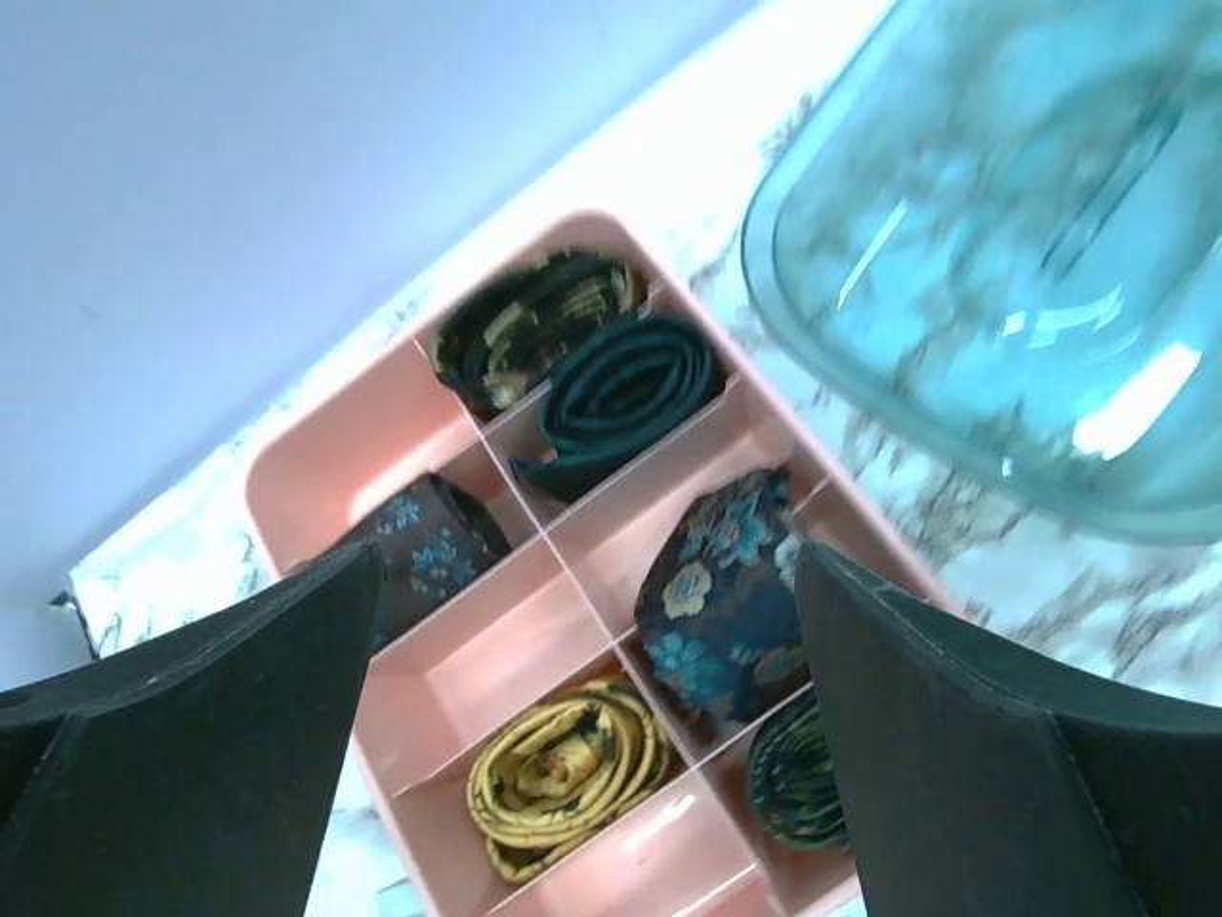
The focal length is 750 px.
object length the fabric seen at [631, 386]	4 in.
